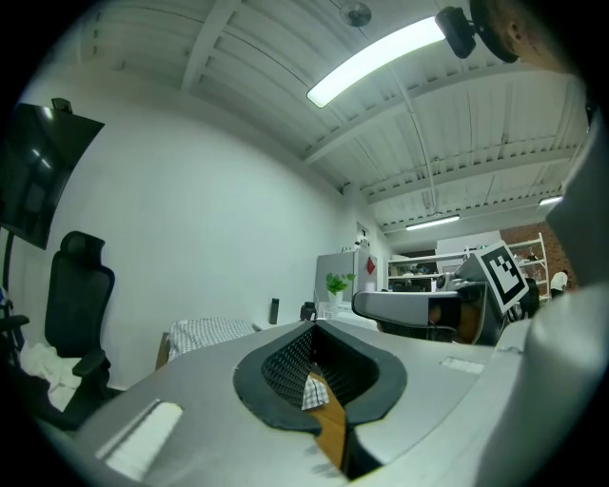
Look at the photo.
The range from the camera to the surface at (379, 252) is three hundred twenty-seven centimetres.
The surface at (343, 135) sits one hundred thirty-four centimetres from the camera.
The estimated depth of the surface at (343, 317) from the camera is seventy-seven centimetres.
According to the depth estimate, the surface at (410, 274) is two hundred ninety-one centimetres from the camera.
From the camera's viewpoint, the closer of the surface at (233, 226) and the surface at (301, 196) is the surface at (233, 226).
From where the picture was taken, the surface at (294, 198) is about one hundred sixty-one centimetres away.
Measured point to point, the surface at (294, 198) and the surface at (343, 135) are ninety-two centimetres apart.
